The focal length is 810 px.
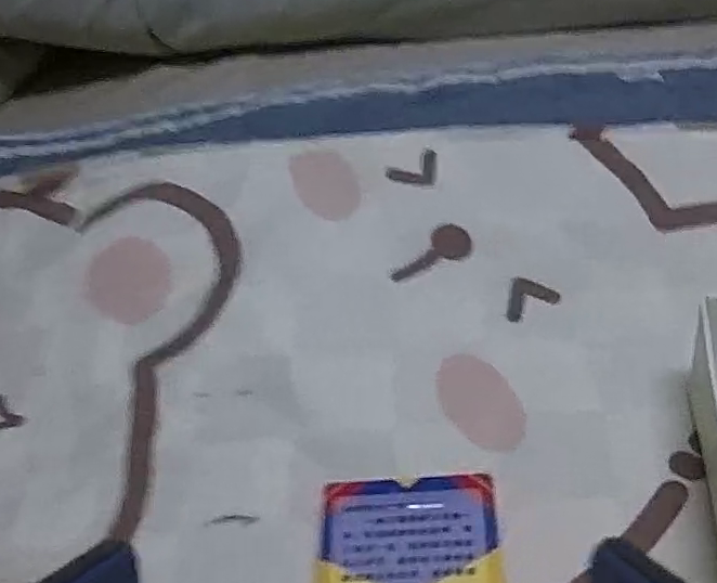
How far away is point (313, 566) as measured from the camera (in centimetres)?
26.5

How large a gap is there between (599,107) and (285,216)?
0.18m

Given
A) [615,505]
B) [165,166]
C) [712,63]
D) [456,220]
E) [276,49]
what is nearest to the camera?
[615,505]

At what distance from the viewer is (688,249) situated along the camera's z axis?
0.33 meters

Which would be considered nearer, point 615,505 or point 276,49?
point 615,505

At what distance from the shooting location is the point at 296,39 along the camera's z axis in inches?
21.51

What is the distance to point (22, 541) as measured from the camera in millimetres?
290

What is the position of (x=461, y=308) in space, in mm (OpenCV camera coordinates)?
(43, 7, 334)

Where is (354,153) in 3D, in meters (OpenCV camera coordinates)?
(-0.002, -0.066, 0.382)

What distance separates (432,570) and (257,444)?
9.2 centimetres

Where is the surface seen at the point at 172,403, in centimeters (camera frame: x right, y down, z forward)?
(-7.7, 4.6, 32.4)

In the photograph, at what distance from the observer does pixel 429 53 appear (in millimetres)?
521

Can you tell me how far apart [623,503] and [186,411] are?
0.17 meters

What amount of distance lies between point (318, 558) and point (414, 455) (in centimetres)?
5.8

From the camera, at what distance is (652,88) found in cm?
42.6

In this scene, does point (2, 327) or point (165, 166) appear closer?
point (2, 327)

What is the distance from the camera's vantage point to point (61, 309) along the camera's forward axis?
0.37m

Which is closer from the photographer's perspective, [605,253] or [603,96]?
[605,253]

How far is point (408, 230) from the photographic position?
1.173 ft

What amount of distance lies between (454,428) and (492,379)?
0.087ft

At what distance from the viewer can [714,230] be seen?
1.101 feet

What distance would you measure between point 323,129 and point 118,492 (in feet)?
0.67

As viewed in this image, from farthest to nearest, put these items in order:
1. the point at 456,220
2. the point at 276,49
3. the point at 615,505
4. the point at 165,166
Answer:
1. the point at 276,49
2. the point at 165,166
3. the point at 456,220
4. the point at 615,505
